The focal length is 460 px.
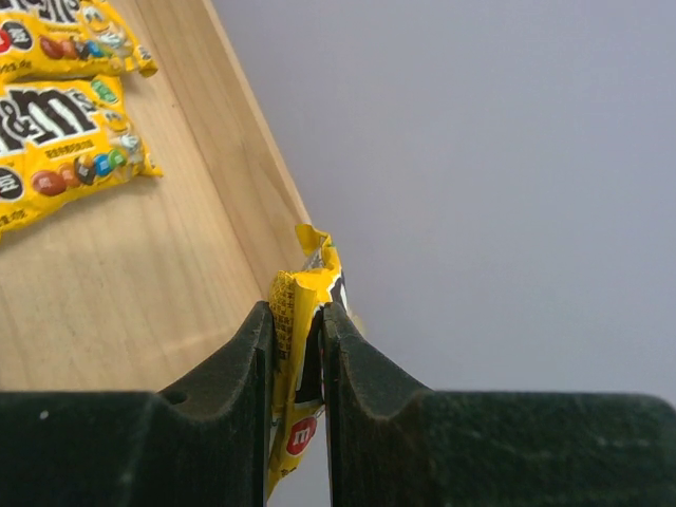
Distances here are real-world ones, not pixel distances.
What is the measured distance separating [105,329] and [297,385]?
11.3cm

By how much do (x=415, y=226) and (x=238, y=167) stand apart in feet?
0.439

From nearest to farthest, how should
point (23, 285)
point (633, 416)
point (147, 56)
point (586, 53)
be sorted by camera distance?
1. point (633, 416)
2. point (23, 285)
3. point (147, 56)
4. point (586, 53)

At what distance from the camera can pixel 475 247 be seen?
32.7 centimetres

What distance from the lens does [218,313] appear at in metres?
0.262

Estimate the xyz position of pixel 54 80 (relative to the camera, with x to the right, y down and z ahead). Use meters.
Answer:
(-0.141, -0.086, 0.217)

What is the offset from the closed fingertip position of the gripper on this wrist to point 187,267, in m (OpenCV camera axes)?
(-0.073, -0.010, 0.107)

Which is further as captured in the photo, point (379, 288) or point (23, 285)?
point (379, 288)

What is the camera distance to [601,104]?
29.9 cm

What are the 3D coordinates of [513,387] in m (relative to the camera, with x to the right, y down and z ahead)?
(0.120, 0.092, 0.323)

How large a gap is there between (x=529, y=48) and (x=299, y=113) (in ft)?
0.545

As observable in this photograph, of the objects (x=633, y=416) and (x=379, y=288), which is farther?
(x=379, y=288)

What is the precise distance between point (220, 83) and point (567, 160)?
234 millimetres

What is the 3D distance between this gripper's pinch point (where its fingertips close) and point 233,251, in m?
0.163

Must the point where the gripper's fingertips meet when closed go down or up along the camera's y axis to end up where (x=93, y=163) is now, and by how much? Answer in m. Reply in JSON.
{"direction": "up", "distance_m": 0.058}

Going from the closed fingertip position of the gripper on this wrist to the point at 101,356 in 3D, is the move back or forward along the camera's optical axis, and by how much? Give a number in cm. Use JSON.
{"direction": "forward", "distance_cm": 3.7}

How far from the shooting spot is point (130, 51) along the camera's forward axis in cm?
26.2

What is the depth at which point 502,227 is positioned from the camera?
1.052 ft

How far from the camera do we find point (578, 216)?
305 mm

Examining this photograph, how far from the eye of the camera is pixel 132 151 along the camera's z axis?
223 mm

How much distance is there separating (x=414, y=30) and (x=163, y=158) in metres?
0.202

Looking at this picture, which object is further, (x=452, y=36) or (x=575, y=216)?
(x=452, y=36)

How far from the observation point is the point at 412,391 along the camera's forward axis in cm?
7.7

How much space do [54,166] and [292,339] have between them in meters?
0.131

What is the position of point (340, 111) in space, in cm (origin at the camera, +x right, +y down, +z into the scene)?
(0.1, -10.8, 35.3)

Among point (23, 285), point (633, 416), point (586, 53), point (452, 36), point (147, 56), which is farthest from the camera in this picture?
point (452, 36)

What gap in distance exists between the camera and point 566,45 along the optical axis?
305mm
